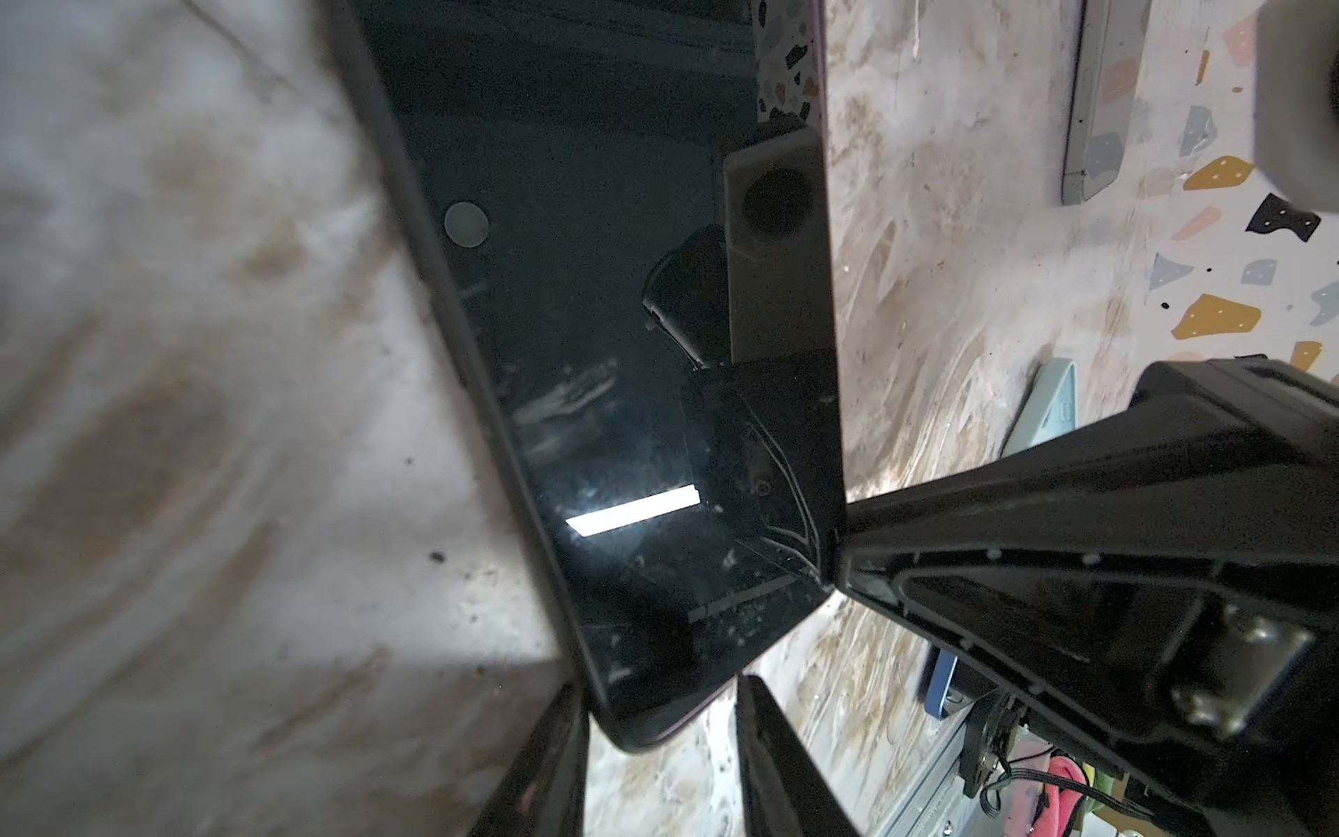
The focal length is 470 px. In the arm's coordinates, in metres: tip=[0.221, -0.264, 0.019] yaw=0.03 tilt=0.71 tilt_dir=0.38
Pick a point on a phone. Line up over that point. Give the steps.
Phone: at (616, 216)
Spot straight below the gripper: (638, 695)
Error right in the image ≈ -0.002 m
Error up in the image ≈ 0.086 m
Image right, in the arm's axes = (cos(yaw), sin(yaw)) = (cos(0.03), sin(0.03)) = (1.000, 0.030)
Image up, in the arm's axes = (-sin(yaw), cos(yaw)) = (-0.030, 1.000)
Move = error right × image right + error up × image up = -0.002 × (1.000, 0.030) + 0.086 × (-0.030, 1.000) = (-0.005, 0.086) m
New position = tip + move = (0.221, -0.264) + (-0.005, 0.086) = (0.216, -0.178) m
Length of the move = √((-0.005)² + 0.086²) = 0.086 m
Lined up to begin with (within 0.02 m)? 0.086 ≥ 0.02, so no
